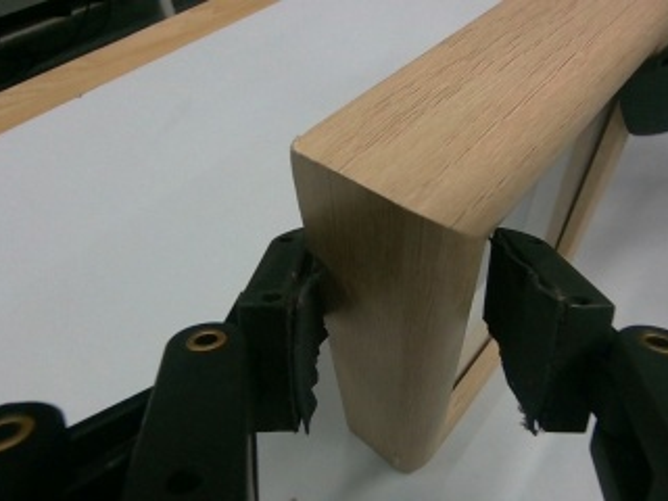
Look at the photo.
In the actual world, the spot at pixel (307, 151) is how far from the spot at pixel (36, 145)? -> 27.7cm
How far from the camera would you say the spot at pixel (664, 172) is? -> 22.9cm
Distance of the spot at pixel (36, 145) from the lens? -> 28.4cm
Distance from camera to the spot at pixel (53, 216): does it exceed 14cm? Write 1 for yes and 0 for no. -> 1
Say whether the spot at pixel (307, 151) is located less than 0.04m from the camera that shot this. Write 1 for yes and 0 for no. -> 0
